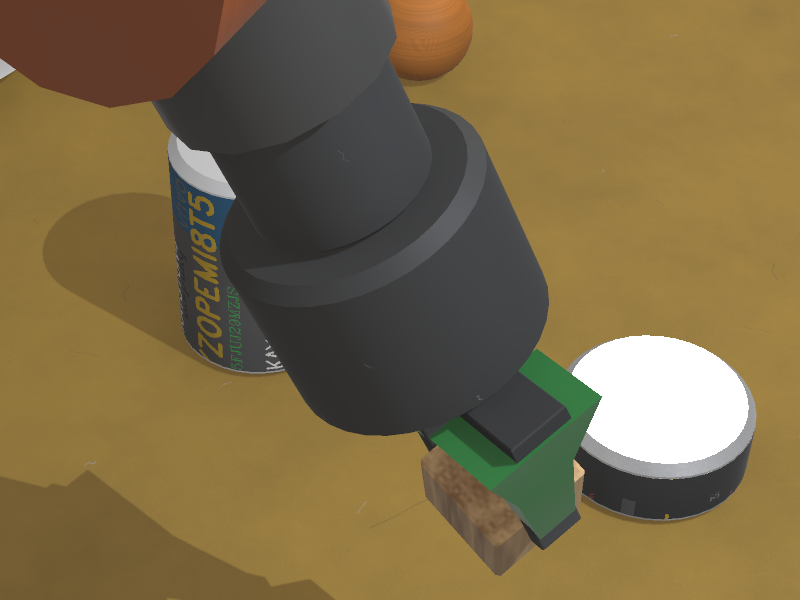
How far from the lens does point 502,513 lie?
581 mm

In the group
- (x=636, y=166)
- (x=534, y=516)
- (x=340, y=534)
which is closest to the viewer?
(x=534, y=516)

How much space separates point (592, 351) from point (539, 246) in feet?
0.386

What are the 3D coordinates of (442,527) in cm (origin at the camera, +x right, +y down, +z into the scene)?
(1.8, 9.6, 77.1)

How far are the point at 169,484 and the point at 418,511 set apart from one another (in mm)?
108

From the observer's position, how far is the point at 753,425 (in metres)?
0.775

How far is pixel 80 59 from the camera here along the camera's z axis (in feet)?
1.414

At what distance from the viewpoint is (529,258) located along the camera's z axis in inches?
20.95

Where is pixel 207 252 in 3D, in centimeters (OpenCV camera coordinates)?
(-8.3, -2.1, 78.9)

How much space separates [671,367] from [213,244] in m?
0.205

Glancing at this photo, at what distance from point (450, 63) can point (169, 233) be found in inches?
7.42

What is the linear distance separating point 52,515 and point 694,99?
1.426 ft

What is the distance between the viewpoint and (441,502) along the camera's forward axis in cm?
60.5

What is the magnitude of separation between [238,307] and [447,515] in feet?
0.729

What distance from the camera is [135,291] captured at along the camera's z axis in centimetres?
87.6

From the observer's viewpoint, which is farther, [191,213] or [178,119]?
[191,213]

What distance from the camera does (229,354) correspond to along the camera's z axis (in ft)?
2.708

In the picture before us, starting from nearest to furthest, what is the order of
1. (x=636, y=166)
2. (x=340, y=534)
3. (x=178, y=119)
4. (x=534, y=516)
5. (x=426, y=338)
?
1. (x=178, y=119)
2. (x=426, y=338)
3. (x=534, y=516)
4. (x=340, y=534)
5. (x=636, y=166)

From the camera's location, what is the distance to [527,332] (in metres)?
0.528

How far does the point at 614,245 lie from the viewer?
0.909 m

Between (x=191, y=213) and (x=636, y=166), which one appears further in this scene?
(x=636, y=166)

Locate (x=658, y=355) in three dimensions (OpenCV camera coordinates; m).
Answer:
(0.113, 0.024, 0.800)
